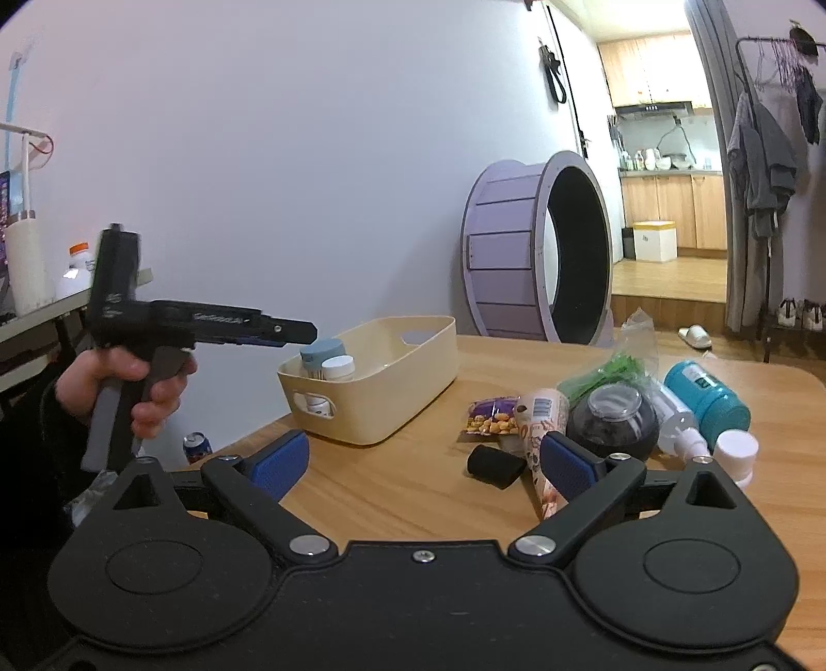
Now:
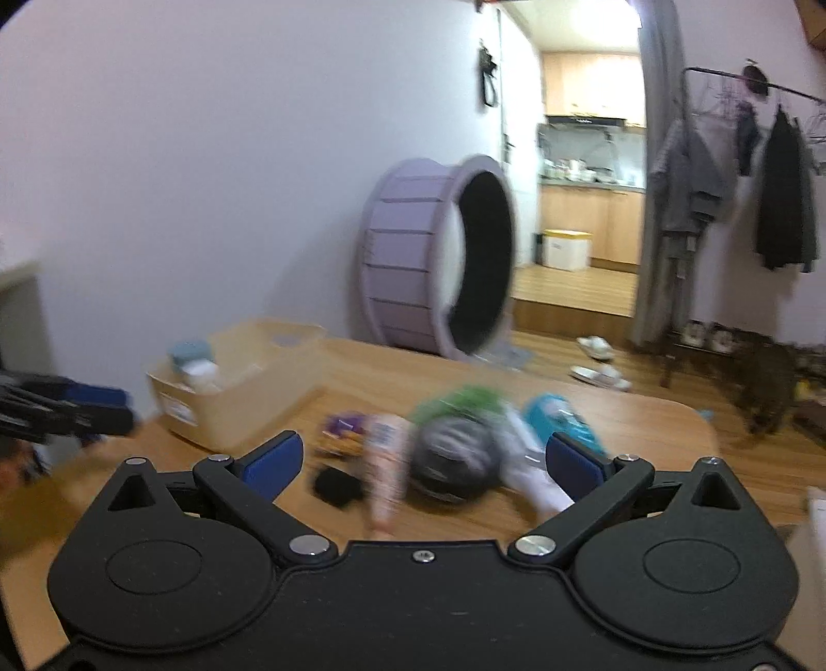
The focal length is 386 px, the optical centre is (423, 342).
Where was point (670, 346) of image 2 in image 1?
[766, 328]
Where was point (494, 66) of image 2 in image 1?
[558, 63]
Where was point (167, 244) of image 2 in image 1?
[269, 260]
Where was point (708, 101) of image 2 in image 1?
[766, 70]
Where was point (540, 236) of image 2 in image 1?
[627, 230]
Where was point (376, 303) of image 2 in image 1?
[481, 306]
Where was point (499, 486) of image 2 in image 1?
[652, 450]
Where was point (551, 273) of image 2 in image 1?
[642, 266]
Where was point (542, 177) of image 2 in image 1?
[621, 169]
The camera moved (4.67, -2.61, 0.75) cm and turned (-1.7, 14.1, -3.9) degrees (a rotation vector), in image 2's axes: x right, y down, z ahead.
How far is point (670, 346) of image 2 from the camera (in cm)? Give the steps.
In image 1: (766, 328)
Lens distortion: too large to triangulate
Estimated depth ≈ 156.4 cm
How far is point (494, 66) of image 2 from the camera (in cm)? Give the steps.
In image 1: (558, 63)
Lens distortion: too large to triangulate
Estimated depth ≈ 190.3 cm
